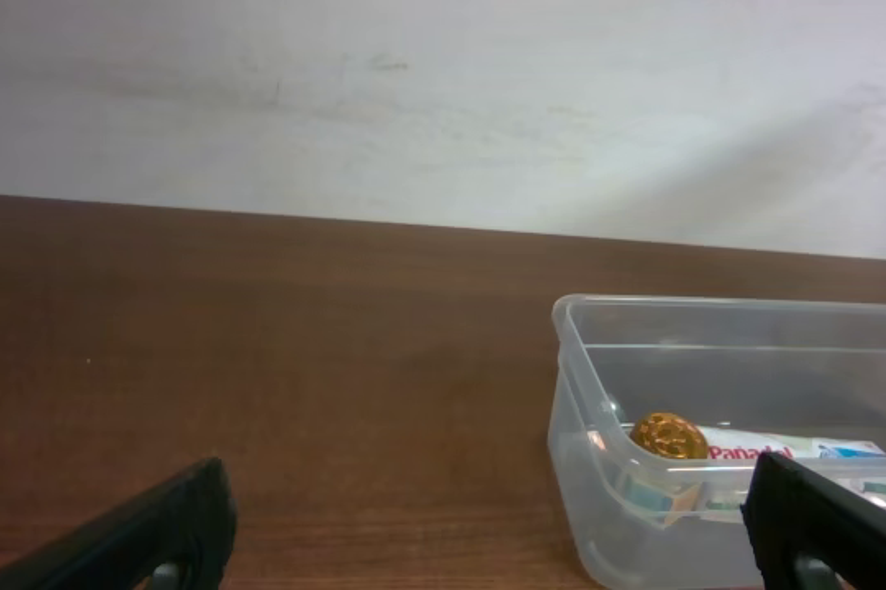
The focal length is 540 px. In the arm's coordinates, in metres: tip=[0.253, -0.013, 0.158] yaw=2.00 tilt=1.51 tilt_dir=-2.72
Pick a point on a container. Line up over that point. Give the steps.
Container: pixel (786, 367)
Going straight down, the gripper lands: below the picture
Offset right in the picture ≈ 0.216 m
Offset up in the picture ≈ 0.224 m
Picture right, in the arm's axes = (cos(yaw), sin(yaw)) = (cos(2.00), sin(2.00)) = (-0.416, 0.909)
Picture up, in the arm's axes = (-sin(yaw), cos(yaw)) = (-0.909, -0.416)
Move = offset right · picture right + offset up · picture up = 0.216 · (-0.416, 0.909) + 0.224 · (-0.909, -0.416) = (-0.293, 0.103) m
Target = tip + move = (0.253, -0.013) + (-0.293, 0.103) = (-0.040, 0.090) m
Distance to move = √((-0.293)² + 0.103²) = 0.311 m
Lined up before moving (within 0.02 m)? 0.311 ≥ 0.02, so no
